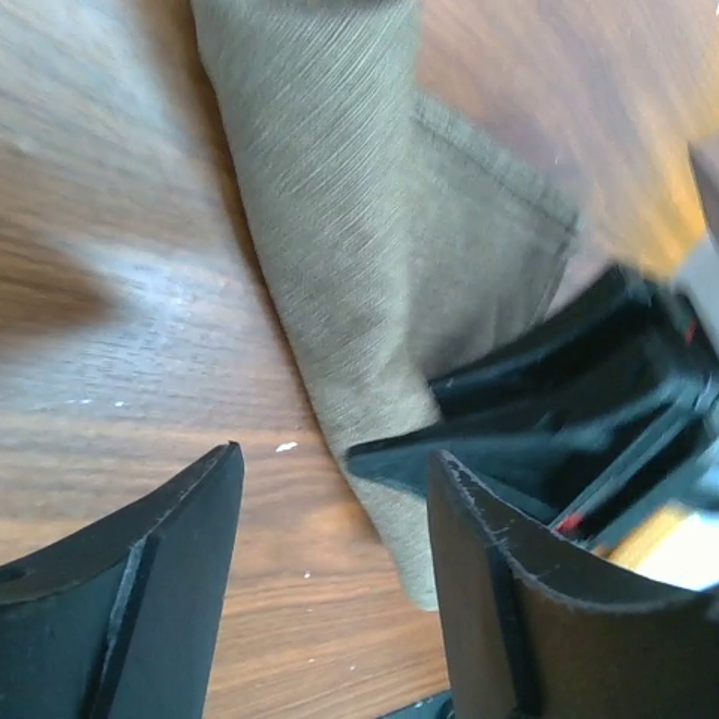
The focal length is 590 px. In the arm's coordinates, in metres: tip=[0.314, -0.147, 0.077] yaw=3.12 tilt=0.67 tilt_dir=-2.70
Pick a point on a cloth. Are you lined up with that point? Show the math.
Cloth: pixel (447, 243)
Where the gripper would land if lowered vertically: (220, 350)
Offset right in the picture ≈ 0.097 m
Offset up in the picture ≈ 0.017 m
Picture right, in the arm's axes = (cos(yaw), sin(yaw)) = (cos(3.12), sin(3.12)) = (-1.000, 0.022)
Picture up, in the arm's axes = (-sin(yaw), cos(yaw)) = (-0.022, -1.000)
Move = offset right · picture right + offset up · picture up = 0.097 · (-1.000, 0.022) + 0.017 · (-0.022, -1.000) = (-0.097, -0.015) m
Goal = tip + move = (0.314, -0.147) + (-0.097, -0.015) = (0.217, -0.162) m
Length of the move = √((-0.097)² + (-0.015)²) = 0.098 m
Lined up (within 0.02 m)? 0.098 ≥ 0.02, so no
